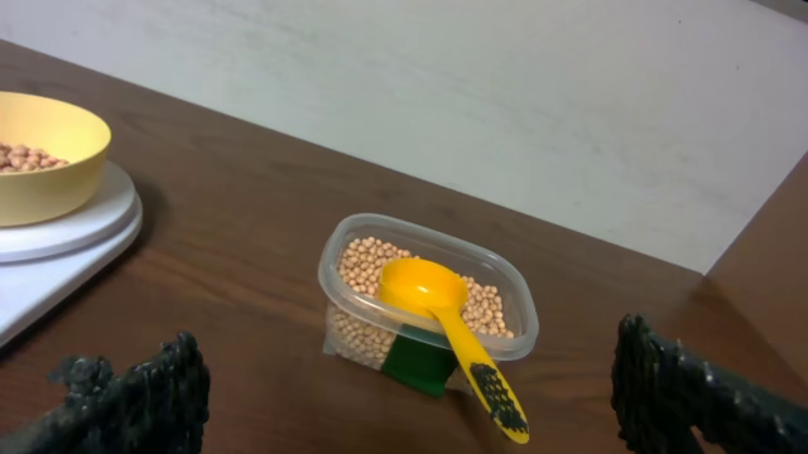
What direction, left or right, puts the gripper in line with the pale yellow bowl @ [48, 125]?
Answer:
left
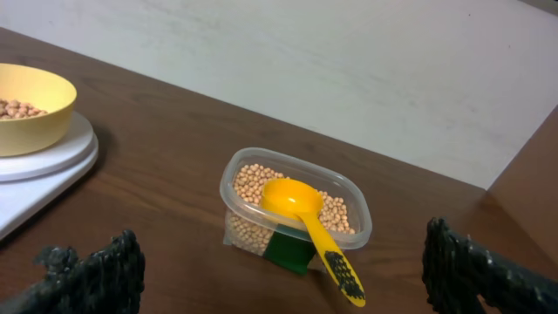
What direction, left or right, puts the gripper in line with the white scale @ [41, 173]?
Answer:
left
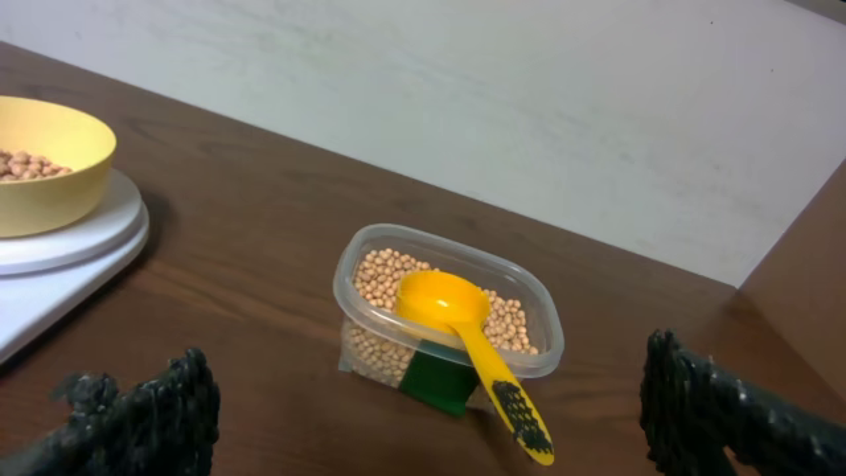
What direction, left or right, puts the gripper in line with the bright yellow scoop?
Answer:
right
